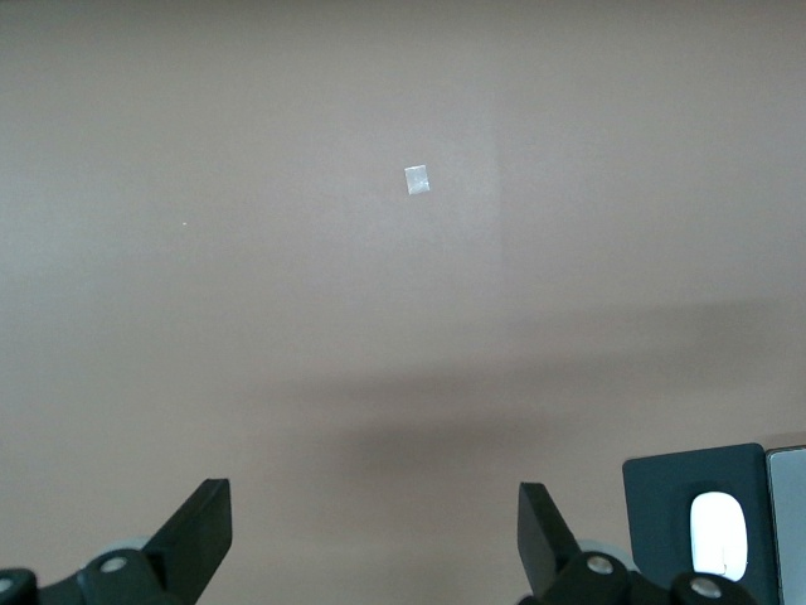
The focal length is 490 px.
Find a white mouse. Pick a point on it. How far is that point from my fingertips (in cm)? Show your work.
Where the fingertips would meet: at (376, 492), depth ~ 16.4 cm
White mouse: at (718, 517), depth ~ 56.0 cm
Ahead = object depth - fingertip depth = 56.0 - 16.4 = 39.6 cm
Right of the fingertips ~ 37.1 cm
Down from the fingertips ~ 18.0 cm
Distance = sqrt(ahead**2 + right**2 + down**2) = sqrt(39.6**2 + 37.1**2 + 18.0**2) = 57.2 cm
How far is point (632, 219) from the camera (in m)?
0.551
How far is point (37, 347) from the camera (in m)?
0.602
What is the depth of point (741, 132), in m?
0.536
